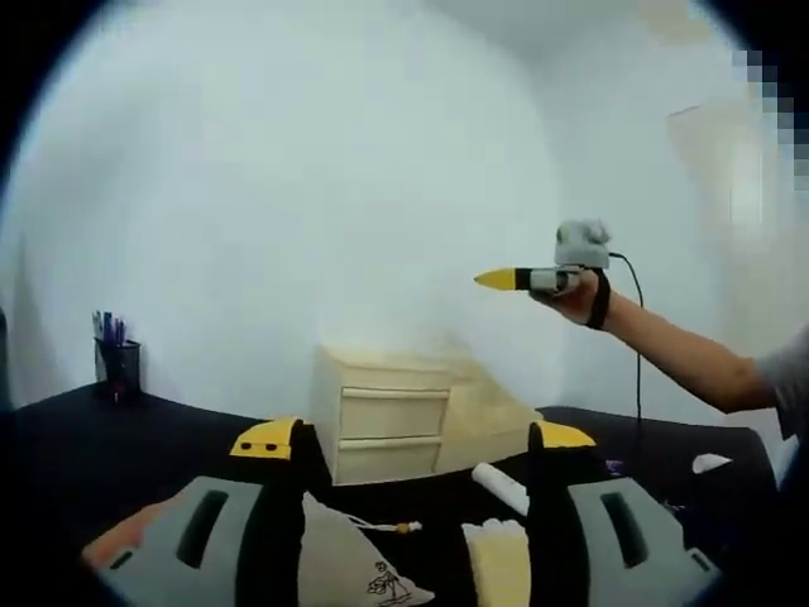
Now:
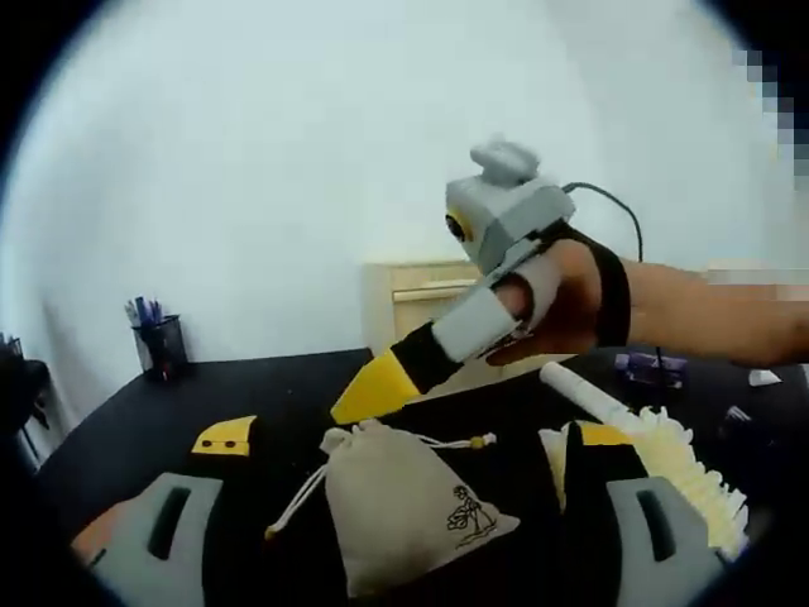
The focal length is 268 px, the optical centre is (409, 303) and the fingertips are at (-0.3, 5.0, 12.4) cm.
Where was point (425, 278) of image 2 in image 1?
[374, 380]
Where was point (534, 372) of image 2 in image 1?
[466, 470]
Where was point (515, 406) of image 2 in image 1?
[443, 501]
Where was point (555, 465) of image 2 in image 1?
[472, 554]
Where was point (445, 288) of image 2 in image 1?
[391, 391]
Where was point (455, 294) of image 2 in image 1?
[400, 397]
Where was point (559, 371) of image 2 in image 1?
[491, 472]
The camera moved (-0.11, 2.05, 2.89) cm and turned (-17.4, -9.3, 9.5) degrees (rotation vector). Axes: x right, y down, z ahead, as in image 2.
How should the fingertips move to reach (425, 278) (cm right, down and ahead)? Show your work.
In image 1: (374, 380)
Lens distortion: too large to triangulate
Depth by eye ≈ 25.4 cm
Right of the camera = (x − centre x) × depth ÷ focal length = (425 − 409) × 25.4 ÷ 268 = 1.5 cm
Down from the camera = (y − centre y) × depth ÷ focal length = (278 − 303) × 25.4 ÷ 268 = -2.4 cm
Offset = (right, down, depth) − fingertips = (1.5, -2.4, 25.4) − (-0.3, 5.0, 12.4) = (1.8, -7.4, 13.0) cm
Would the fingertips close on that exact spot? no
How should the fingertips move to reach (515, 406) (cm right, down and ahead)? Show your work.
In image 1: (443, 501)
Lens distortion: too large to triangulate
Depth by eye ≈ 24.7 cm
Right of the camera ≈ 10.9 cm
Down from the camera ≈ 10.7 cm
Offset = (right, down, depth) − fingertips = (10.9, 10.7, 24.7) − (-0.3, 5.0, 12.4) = (11.2, 5.7, 12.3) cm
Would the fingertips close on that exact spot? no
